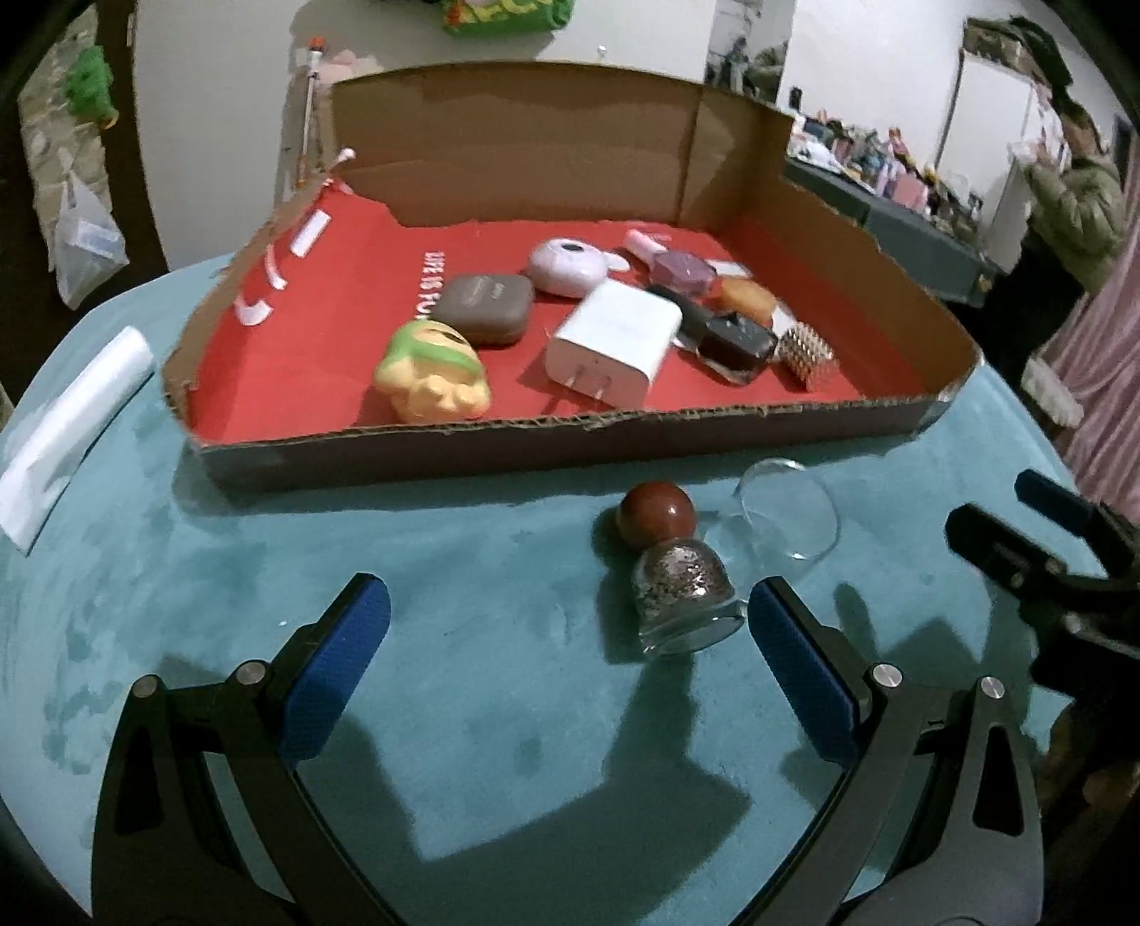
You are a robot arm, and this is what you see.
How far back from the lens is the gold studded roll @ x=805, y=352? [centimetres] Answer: 20.3 centimetres
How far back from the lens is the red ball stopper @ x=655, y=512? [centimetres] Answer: 13.1 centimetres
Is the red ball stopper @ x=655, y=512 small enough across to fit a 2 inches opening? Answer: yes
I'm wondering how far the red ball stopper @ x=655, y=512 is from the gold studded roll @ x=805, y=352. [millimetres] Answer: 141 millimetres
